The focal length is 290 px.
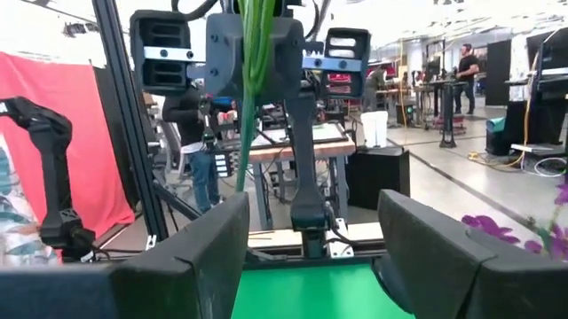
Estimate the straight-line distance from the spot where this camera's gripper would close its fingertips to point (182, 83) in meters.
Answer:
0.166

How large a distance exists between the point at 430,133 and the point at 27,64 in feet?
17.941

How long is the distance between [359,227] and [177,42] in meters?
0.672

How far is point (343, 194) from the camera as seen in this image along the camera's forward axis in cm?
195.3

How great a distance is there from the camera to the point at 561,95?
296.5 cm

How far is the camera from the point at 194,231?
0.071m

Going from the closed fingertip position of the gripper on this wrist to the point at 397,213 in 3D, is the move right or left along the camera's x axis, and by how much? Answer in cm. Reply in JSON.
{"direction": "right", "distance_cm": 2.5}

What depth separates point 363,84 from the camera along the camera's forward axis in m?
0.234

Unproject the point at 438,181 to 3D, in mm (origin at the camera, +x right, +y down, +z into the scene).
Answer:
(1712, 269, 3136)

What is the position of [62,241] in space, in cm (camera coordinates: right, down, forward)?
(-52.0, 20.1, 67.5)

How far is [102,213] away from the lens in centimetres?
300.5

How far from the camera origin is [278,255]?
686 millimetres

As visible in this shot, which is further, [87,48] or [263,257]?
[87,48]

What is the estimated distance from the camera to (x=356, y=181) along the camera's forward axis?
2601mm

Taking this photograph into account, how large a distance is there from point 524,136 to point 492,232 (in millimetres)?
4033

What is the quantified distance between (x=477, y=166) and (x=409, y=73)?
2054mm

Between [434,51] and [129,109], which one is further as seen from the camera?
[434,51]

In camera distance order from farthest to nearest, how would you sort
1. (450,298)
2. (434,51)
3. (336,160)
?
(434,51) > (336,160) > (450,298)

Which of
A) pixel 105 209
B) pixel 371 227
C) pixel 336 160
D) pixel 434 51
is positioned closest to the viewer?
pixel 371 227

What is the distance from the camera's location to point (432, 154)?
13.560 ft

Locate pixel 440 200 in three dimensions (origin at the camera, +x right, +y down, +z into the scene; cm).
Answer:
(148.4, 41.4, 268.8)

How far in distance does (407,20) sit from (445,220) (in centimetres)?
534.8

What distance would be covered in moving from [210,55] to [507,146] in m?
4.238

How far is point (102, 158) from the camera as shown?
311.7 cm

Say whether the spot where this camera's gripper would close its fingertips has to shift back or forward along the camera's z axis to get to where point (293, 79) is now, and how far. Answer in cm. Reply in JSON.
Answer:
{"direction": "forward", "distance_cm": 9.5}

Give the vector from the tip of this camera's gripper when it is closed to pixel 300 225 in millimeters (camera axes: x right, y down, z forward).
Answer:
(28, 130, 513)

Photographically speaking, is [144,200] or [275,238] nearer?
[144,200]
